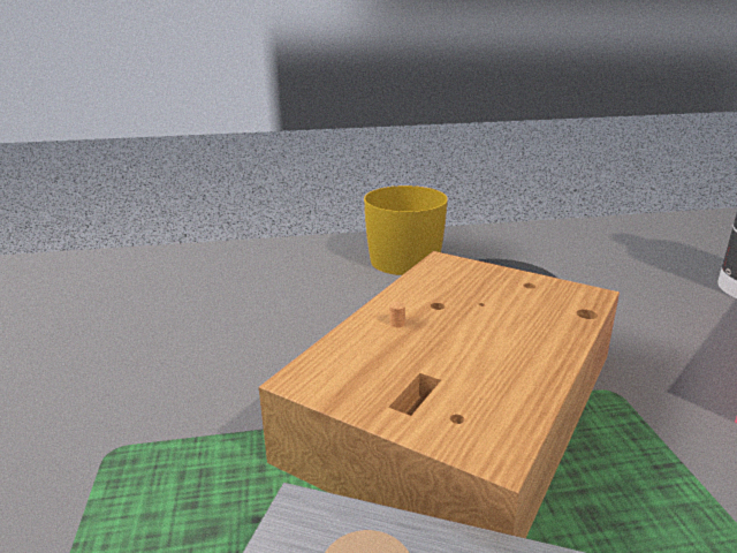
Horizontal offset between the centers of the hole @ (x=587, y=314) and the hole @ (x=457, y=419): 13.8 centimeters
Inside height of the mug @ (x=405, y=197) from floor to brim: 5.6 centimeters
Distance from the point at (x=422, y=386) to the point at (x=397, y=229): 22.7 centimeters
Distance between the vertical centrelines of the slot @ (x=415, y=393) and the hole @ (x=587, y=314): 13.9 centimeters
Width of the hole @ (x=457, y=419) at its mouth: 0.7 centimeters
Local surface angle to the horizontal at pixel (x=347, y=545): 0°
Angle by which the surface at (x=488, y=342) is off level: 0°
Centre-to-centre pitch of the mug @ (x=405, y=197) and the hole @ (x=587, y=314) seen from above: 22.7 centimeters
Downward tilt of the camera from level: 26°
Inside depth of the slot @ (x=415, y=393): 1.5 centimeters
